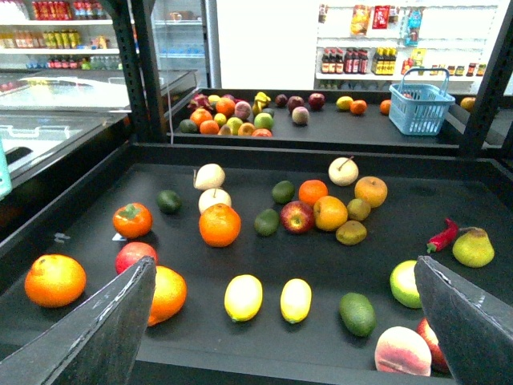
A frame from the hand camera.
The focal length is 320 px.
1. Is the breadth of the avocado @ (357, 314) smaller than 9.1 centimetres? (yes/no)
Yes.
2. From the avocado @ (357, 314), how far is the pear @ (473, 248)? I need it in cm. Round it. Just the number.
32
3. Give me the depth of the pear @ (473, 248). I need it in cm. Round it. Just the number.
65
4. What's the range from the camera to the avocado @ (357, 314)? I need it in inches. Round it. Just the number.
21
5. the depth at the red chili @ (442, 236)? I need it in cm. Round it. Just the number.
72
